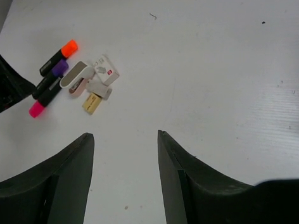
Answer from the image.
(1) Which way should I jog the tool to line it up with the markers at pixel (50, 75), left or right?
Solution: left
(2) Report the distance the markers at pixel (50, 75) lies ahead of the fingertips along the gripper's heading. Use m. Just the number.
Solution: 0.297
